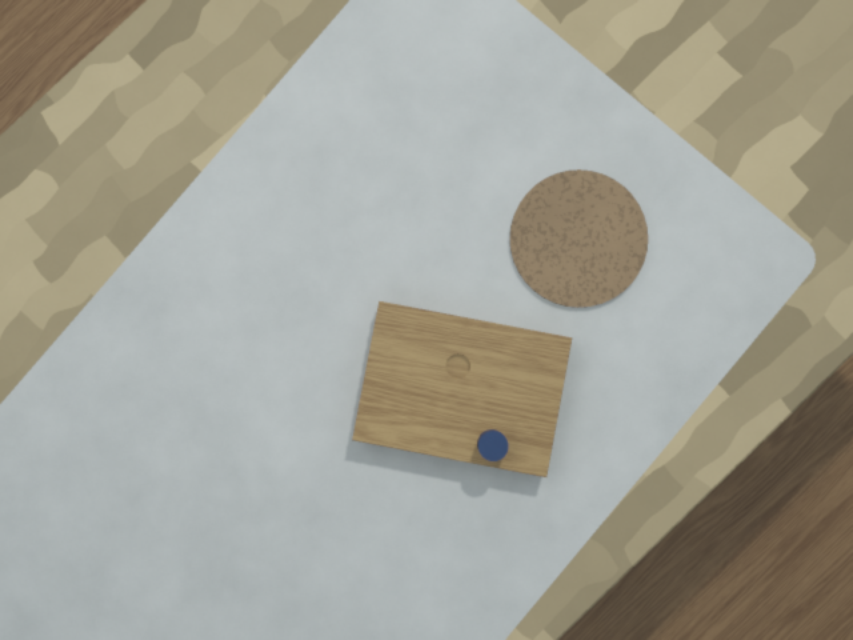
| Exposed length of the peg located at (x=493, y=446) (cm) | 1.6 |
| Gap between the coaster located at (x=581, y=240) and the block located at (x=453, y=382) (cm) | 2.3 |
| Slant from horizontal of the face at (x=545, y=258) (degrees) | 0 |
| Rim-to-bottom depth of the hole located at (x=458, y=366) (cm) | 0.3 |
